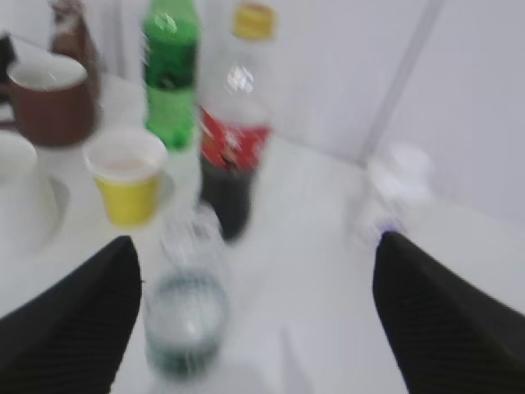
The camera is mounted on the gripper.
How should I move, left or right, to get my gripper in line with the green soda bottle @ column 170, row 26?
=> left
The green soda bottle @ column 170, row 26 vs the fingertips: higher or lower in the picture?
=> higher
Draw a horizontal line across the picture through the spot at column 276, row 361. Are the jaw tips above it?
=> yes
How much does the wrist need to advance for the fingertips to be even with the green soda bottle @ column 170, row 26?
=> 39.8cm
